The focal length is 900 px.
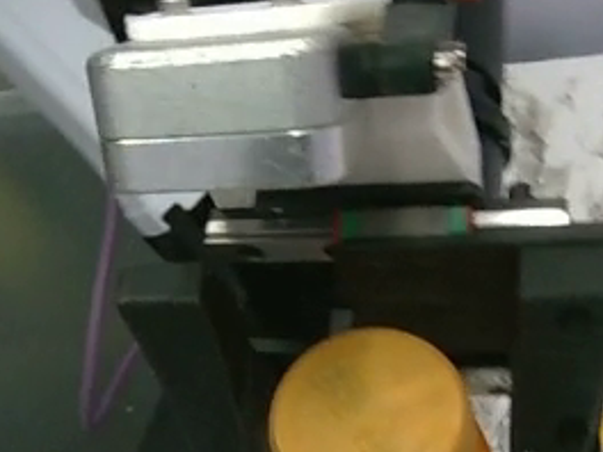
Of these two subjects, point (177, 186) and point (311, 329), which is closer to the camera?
point (177, 186)

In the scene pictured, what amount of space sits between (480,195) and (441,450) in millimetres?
60

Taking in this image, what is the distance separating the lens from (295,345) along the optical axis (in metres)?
0.236

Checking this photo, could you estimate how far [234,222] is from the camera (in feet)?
0.685

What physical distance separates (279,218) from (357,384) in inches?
1.99

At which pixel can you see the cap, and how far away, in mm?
(371,409), 166 mm

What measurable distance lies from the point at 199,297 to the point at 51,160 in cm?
70.1

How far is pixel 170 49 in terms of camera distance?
0.146 meters

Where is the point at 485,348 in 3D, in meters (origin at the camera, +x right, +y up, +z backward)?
(0.045, -0.030, -0.215)

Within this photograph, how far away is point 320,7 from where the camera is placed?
0.153m

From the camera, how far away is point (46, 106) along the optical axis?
1.606 feet

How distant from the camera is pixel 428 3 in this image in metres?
0.149

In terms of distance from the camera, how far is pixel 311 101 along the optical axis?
0.142 m

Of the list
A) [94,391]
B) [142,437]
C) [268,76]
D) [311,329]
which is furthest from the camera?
[94,391]

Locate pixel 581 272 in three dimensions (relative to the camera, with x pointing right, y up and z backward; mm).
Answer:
(55, -9, -175)

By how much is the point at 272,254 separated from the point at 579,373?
72mm

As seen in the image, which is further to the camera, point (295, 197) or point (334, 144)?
point (295, 197)

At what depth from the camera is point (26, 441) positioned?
2.088ft
